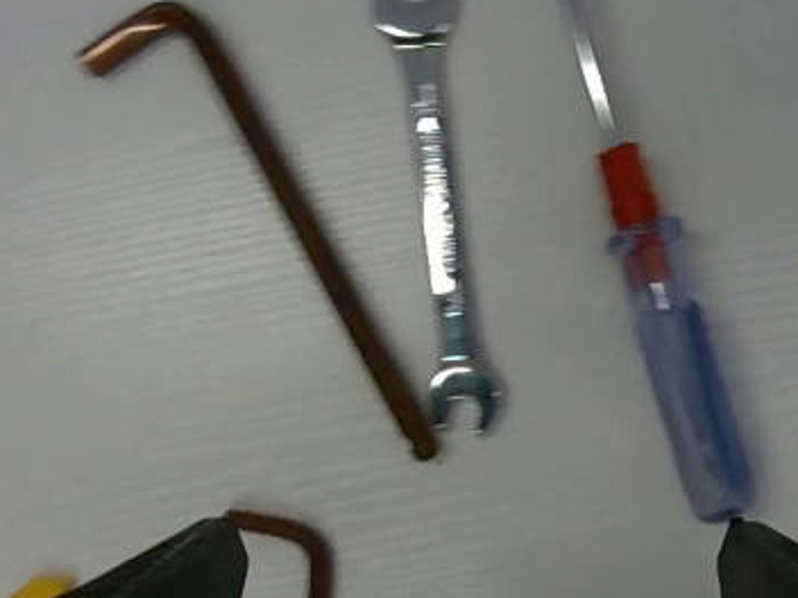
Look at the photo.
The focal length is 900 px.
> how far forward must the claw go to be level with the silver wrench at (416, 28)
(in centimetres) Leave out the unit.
16.4
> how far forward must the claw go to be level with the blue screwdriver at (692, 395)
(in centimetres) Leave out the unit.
7.4
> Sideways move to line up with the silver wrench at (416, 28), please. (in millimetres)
left: 18
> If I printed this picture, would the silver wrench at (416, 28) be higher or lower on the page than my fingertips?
higher
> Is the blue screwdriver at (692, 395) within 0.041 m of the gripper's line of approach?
nope
